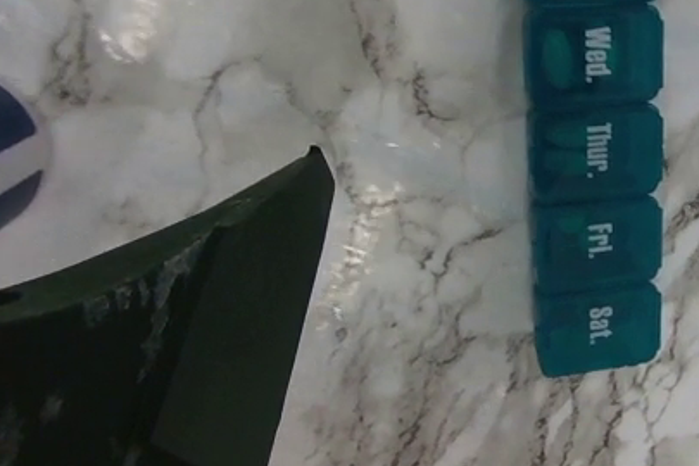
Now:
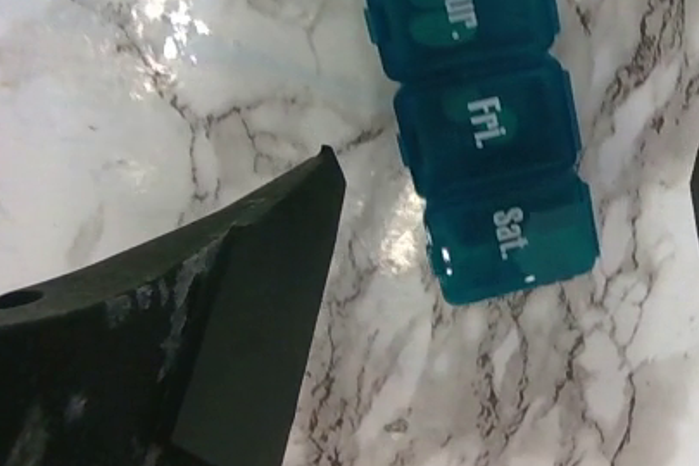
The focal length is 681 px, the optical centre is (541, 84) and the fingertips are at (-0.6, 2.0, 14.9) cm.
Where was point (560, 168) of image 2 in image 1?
[644, 280]
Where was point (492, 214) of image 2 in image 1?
[589, 309]
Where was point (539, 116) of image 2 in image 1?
[637, 240]
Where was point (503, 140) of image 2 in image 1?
[607, 254]
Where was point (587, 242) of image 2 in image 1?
[653, 339]
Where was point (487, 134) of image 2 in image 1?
[598, 249]
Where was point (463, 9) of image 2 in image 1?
[599, 157]
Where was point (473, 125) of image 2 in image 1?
[589, 241]
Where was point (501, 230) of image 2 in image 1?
[593, 322]
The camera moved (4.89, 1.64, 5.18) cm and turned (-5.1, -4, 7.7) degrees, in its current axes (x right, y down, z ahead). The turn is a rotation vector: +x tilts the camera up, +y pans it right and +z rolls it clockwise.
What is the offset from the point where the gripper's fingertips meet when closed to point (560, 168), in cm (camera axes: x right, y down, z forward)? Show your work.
Same point in image 1: (644, 280)
Lens distortion: small
With the camera's turn undone = (644, 280) rotated by (5.1, 4, -7.7) degrees = (712, 200)
Disparity in x = 712 − 560 = 152 px
Pixels from centre = 712 − 541 = 171 px
Depth = (focal length × move right − pixels from centre × move ahead) ÷ disparity = (681 × 4.89 − 171 × 5.18) ÷ 152 = (3330.09 − 885.78) ÷ 152 = 2444.31 ÷ 152 = 16.1 cm
Right of the camera = (x − centre x) × depth ÷ focal length = (560 − 541) × 16.1 ÷ 681 = 0.4 cm
Down from the camera = (y − centre y) × depth ÷ focal length = (168 − 84) × 16.1 ÷ 681 = 2.0 cm
From the fingertips = (right, down, depth) − fingertips = (0.4, 2.0, 16.1) − (-0.6, 2.0, 14.9) = (1.0, 0.0, 1.2) cm
Is that point where the fingertips would close? maybe
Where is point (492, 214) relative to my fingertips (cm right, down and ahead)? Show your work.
Same point in image 1: (589, 309)
Lens distortion: small
With the camera's turn undone = (589, 309) rotated by (5.1, 4, -7.7) degrees = (661, 234)
Disparity in x = 661 − 492 = 169 px
Pixels from centre = 661 − 541 = 120 px
Depth = (focal length × move right − pixels from centre × move ahead) ÷ disparity = (681 × 4.89 − 120 × 5.18) ÷ 169 = (3330.09 − 621.6) ÷ 169 = 2708.49 ÷ 169 = 16.0 cm
Right of the camera = (x − centre x) × depth ÷ focal length = (492 − 541) × 16.0 ÷ 681 = -1.2 cm
Down from the camera = (y − centre y) × depth ÷ focal length = (214 − 84) × 16.0 ÷ 681 = 3.1 cm
From the fingertips = (right, down, depth) − fingertips = (-1.2, 3.1, 16.0) − (-0.6, 2.0, 14.9) = (-0.6, 1.1, 1.1) cm
Is that point where the fingertips would close? maybe
